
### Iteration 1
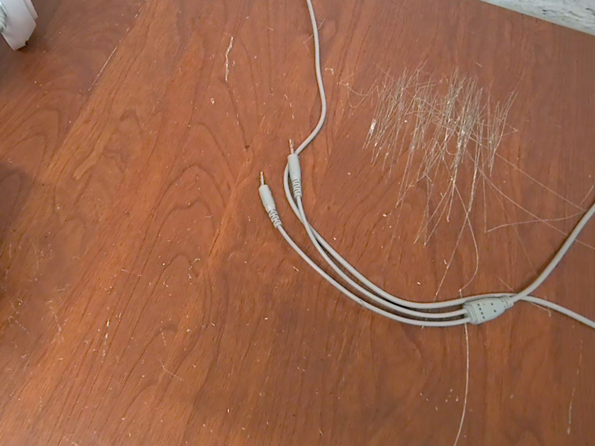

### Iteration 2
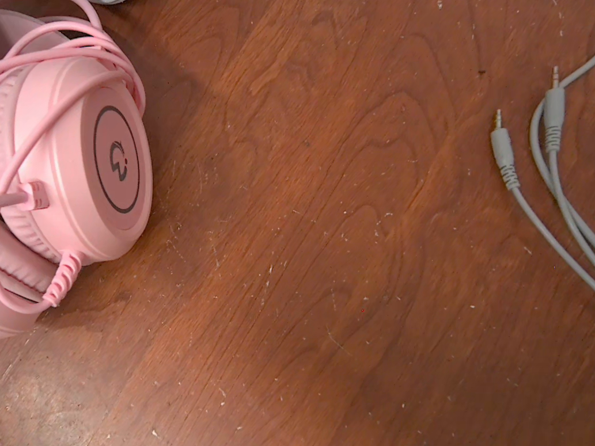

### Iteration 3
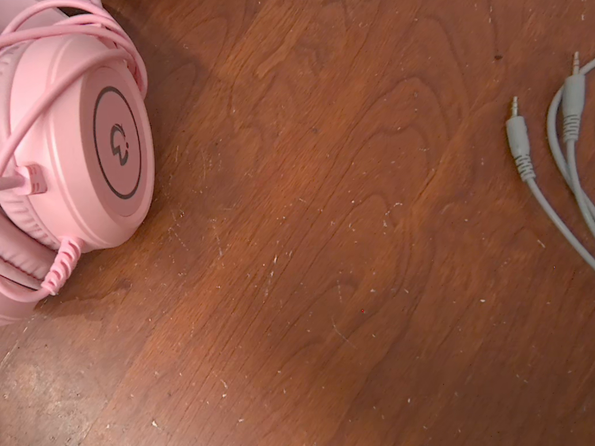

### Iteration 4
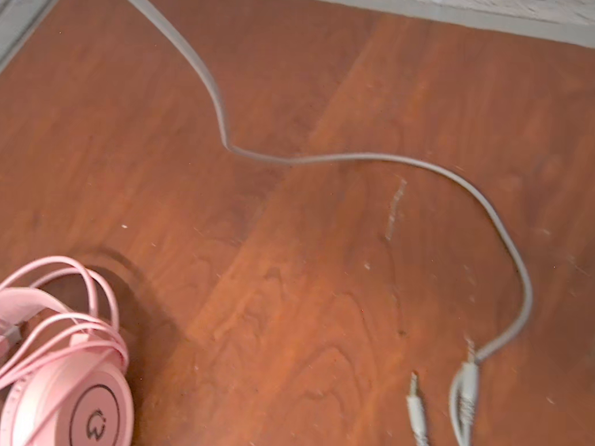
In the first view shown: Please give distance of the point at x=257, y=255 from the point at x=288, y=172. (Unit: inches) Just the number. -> 2.9
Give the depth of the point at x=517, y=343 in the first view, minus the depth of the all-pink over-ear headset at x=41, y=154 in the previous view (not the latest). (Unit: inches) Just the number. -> 6.9
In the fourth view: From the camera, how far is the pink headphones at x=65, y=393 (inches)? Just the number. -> 8.6
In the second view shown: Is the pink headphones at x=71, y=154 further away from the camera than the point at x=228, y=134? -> No.
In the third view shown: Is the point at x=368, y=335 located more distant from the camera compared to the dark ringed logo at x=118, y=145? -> Yes.
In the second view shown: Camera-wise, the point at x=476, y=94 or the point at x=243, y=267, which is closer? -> point at x=243, y=267
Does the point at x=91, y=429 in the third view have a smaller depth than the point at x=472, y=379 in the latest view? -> Yes.
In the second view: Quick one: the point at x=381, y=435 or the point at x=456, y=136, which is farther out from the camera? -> point at x=456, y=136
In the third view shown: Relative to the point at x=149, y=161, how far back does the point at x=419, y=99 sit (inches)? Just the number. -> 1.5
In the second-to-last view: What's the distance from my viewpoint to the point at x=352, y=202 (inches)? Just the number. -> 9.5
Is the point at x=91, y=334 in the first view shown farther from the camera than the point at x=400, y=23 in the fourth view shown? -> No.
